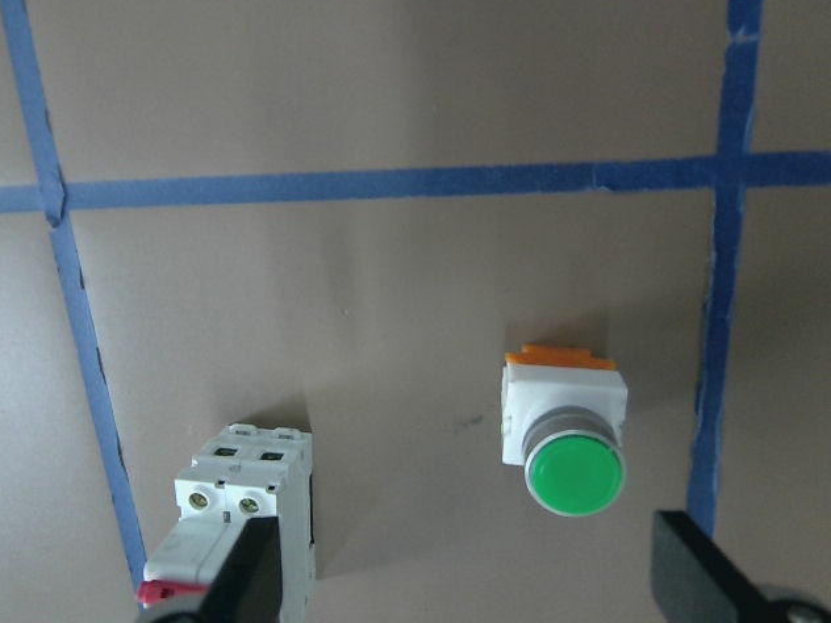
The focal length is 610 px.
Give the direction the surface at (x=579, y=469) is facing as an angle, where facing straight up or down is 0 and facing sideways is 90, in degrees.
0°

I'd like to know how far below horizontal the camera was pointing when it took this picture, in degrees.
71°

